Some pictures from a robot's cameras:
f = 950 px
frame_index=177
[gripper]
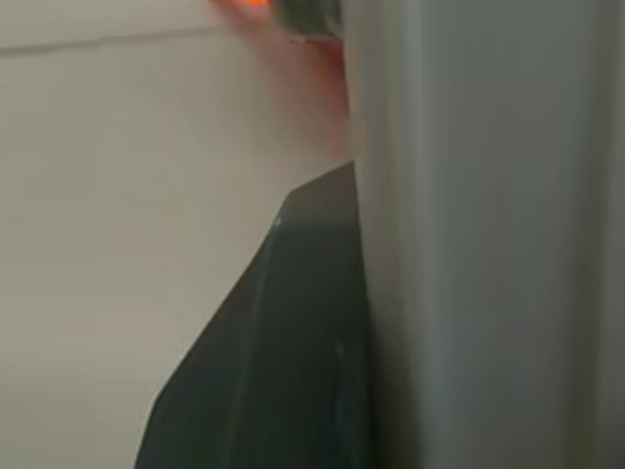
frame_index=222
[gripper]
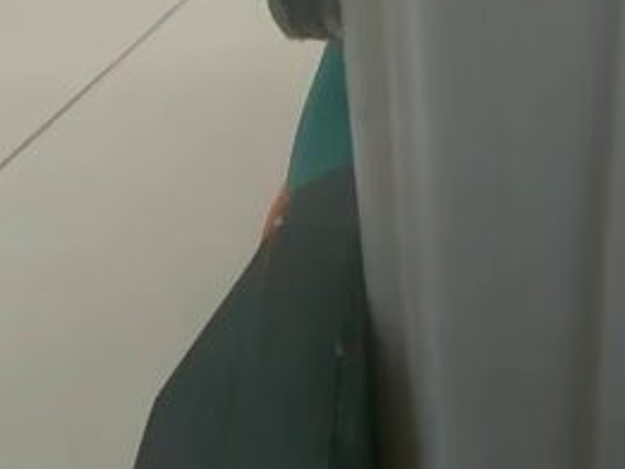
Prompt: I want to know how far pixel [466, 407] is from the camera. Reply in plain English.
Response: The depth at pixel [466, 407] is 6.4 cm.

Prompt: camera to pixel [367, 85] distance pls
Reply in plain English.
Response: Pixel [367, 85] appears at a camera distance of 6.0 cm.

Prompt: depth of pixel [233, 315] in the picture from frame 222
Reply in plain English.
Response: Measured from the camera, pixel [233, 315] in the picture from frame 222 is 6.9 cm away.

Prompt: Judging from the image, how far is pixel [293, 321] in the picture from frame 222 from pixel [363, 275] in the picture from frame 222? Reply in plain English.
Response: Measured point to point, pixel [293, 321] in the picture from frame 222 and pixel [363, 275] in the picture from frame 222 are 0.7 cm apart.

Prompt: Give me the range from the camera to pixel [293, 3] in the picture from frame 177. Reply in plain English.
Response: Along the camera's viewing axis, pixel [293, 3] in the picture from frame 177 is 6.4 cm out.

